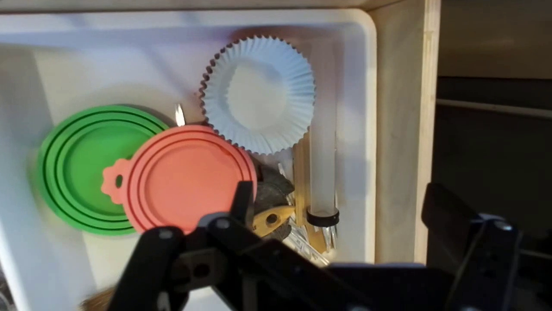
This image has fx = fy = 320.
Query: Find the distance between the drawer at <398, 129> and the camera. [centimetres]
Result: 21.9 centimetres, roughly.
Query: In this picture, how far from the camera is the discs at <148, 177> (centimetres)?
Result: Roughly 22.3 centimetres.
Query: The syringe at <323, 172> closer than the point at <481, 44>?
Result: Yep.
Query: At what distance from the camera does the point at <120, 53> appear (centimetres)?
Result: Close to 21.1 centimetres.
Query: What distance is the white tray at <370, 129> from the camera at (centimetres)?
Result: 23.4 centimetres, roughly.
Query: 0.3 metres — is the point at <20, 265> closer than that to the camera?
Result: Yep.
